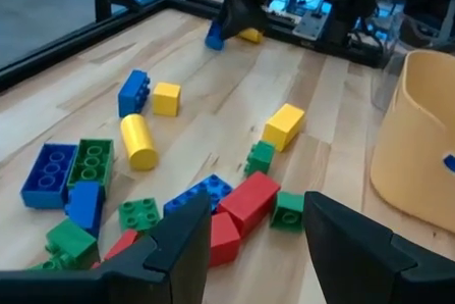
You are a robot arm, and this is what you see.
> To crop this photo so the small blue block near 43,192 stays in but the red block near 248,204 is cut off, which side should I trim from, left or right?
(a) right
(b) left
a
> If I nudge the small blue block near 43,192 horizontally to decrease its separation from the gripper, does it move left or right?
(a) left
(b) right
b
